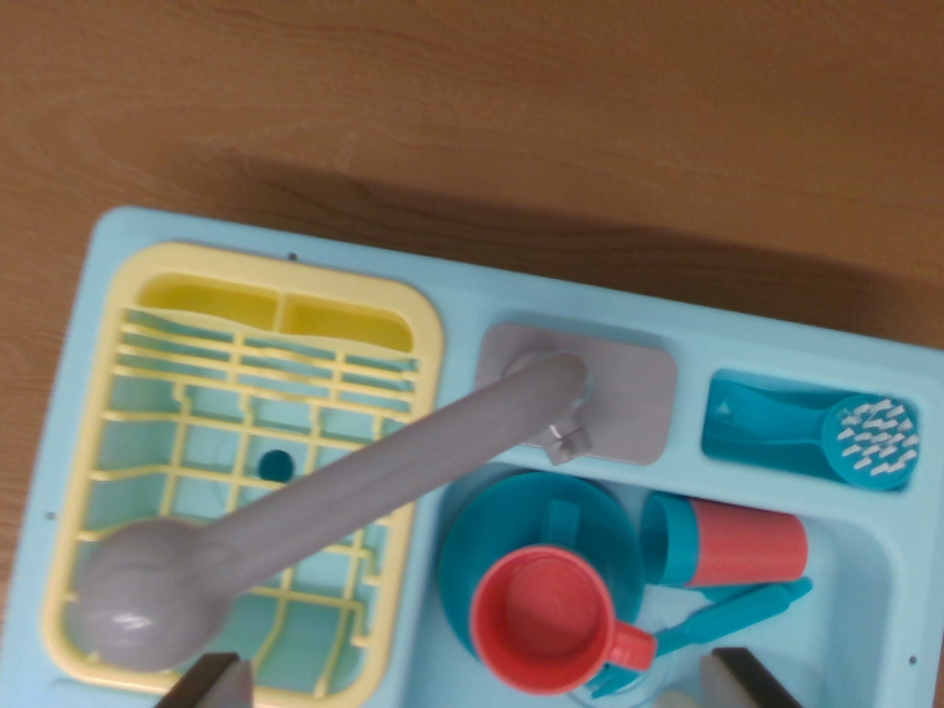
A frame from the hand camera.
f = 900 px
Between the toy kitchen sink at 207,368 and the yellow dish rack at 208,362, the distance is 0.1 inches.
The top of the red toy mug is 4.7 inches above the table.
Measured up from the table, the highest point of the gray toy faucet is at 11.9 inches.
